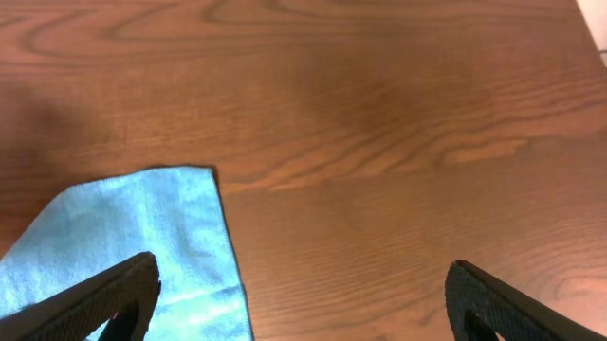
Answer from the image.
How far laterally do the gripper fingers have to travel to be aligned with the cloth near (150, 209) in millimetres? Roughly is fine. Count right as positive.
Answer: -177
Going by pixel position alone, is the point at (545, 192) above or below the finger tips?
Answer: above
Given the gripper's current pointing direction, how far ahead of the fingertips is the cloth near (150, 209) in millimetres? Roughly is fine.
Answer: 232
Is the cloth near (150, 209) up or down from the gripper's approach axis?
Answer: down
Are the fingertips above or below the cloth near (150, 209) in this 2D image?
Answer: below
